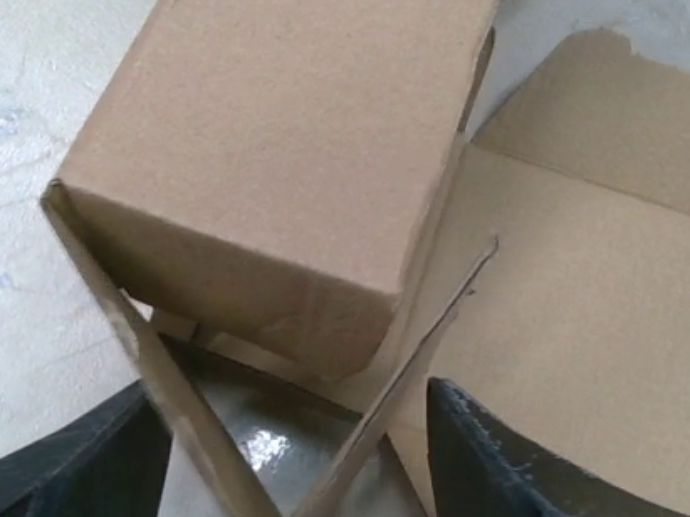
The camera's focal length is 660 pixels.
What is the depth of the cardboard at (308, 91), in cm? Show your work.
Physical size ≈ 5.5 cm
Edge pixels: (136, 39), (454, 136)
Size in pixels = sqrt((454 - 136)^2 + (136 - 39)^2) = 332 px
Distance = focal length * physical size / size in pixels = 660 * 5.5 / 332 = 10.9 cm
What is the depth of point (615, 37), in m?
0.24
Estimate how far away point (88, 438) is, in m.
0.10
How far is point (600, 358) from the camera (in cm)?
20.0
